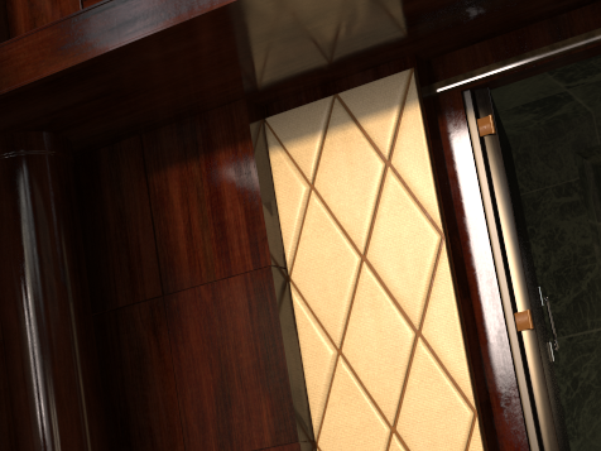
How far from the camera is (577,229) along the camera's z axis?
5.05 metres

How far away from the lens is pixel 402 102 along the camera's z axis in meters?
3.80

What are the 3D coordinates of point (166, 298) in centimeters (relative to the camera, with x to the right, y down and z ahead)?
(-48, 26, 405)

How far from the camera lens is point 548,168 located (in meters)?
5.17

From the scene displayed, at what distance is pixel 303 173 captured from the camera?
3.96 metres

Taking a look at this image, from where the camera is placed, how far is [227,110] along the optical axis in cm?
403

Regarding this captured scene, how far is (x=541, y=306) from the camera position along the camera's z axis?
14.0 ft

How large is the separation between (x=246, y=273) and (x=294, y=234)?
22cm

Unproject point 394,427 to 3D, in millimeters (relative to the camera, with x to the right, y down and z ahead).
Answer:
(310, 667, 3654)

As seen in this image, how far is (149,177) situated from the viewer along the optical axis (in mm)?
4164

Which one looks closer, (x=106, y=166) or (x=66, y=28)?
(x=66, y=28)

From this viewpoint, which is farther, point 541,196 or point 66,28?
point 541,196

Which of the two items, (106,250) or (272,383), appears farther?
(106,250)

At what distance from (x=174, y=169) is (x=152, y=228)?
0.23 m

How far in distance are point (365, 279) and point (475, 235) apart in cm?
40

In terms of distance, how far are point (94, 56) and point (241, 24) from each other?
46cm

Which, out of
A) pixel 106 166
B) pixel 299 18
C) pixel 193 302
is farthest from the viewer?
pixel 106 166

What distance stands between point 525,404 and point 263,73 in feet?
4.61

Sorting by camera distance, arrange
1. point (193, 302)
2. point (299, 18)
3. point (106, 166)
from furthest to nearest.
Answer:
point (106, 166) → point (193, 302) → point (299, 18)

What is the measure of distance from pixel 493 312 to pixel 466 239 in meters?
0.27

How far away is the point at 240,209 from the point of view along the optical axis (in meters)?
3.95

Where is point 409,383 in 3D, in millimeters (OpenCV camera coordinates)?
(358, 517, 3635)

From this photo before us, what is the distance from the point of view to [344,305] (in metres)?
3.79
